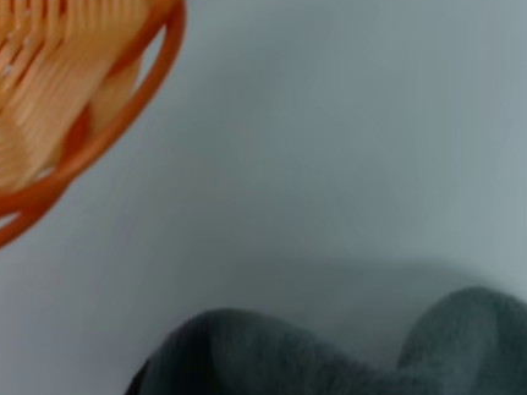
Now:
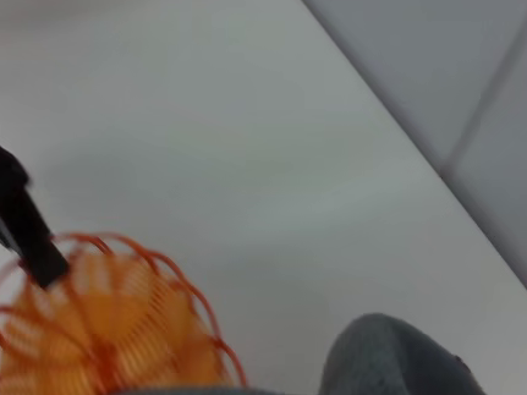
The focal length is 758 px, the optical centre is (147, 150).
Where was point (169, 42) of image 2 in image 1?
out of view
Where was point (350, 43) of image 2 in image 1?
out of view
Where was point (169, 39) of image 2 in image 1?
out of view
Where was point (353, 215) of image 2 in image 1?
out of view
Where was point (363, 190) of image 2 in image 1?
out of view
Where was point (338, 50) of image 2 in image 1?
out of view
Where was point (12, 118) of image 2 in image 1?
out of view
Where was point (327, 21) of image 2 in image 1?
out of view
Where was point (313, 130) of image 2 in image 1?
out of view
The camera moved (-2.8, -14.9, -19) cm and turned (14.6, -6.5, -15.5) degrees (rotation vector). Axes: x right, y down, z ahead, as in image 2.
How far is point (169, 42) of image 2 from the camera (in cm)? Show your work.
Match in image 1: out of view, so can't triangulate
Estimated depth ≈ 61.8 cm
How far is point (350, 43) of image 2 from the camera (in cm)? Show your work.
Match in image 1: out of view, so can't triangulate
Estimated depth ≈ 62.8 cm
